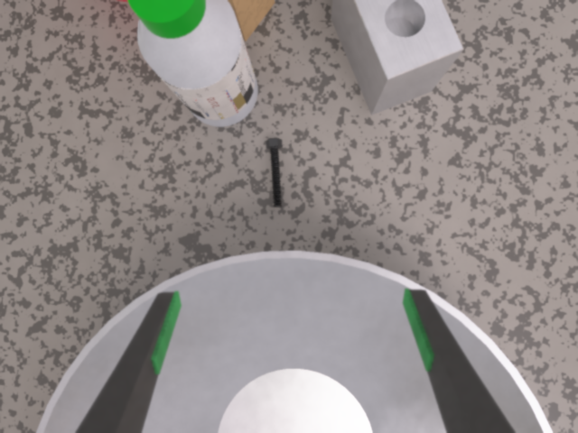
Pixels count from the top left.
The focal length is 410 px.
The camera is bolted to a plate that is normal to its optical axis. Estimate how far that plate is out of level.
5°
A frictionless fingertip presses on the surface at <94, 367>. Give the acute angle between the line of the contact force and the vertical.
57°
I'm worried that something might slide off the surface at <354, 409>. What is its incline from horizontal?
0°
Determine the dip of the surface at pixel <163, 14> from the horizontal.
0°
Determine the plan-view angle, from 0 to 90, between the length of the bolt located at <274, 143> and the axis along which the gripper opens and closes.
87°
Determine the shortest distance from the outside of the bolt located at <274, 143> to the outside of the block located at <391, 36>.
61 millimetres
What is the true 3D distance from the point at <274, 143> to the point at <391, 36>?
93 millimetres
